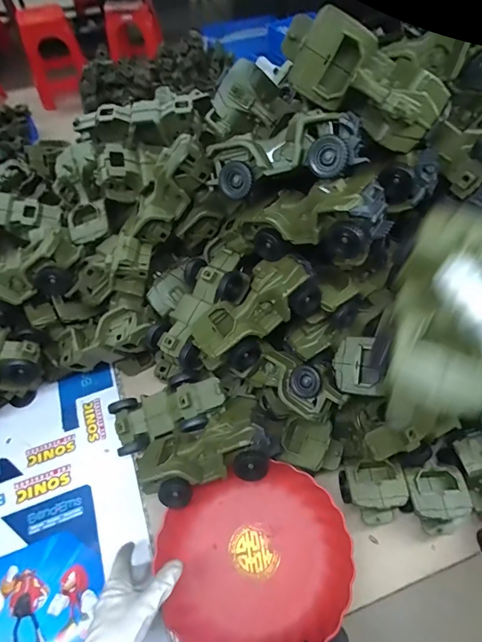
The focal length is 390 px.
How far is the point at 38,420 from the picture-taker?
0.664 metres

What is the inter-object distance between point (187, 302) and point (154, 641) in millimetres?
449

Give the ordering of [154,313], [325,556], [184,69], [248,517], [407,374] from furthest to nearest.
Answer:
1. [184,69]
2. [154,313]
3. [248,517]
4. [325,556]
5. [407,374]

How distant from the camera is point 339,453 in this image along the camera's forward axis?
53.6 centimetres

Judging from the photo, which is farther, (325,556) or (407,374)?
(325,556)

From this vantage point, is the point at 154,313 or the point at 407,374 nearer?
the point at 407,374

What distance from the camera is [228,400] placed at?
612mm

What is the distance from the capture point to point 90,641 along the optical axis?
1.281 ft

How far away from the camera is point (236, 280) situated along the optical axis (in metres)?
0.575

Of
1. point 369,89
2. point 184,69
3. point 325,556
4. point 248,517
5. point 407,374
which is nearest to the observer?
point 407,374

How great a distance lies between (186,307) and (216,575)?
0.378 meters

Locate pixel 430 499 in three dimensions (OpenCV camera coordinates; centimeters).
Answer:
(25.0, 23.7, 50.2)

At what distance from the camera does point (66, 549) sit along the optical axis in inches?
21.59

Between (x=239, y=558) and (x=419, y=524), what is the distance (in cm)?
25.5

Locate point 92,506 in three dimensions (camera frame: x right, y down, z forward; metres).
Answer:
(-0.225, 0.282, 0.584)

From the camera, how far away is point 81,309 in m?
0.680

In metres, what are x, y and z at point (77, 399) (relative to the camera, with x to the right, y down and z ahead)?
(-0.292, 0.140, 0.694)

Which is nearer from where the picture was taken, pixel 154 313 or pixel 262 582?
pixel 262 582

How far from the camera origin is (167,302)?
2.041 feet

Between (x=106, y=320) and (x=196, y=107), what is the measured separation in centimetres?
35.7

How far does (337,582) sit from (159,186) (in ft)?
1.896

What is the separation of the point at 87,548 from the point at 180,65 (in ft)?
7.610

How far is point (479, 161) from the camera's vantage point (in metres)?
0.476
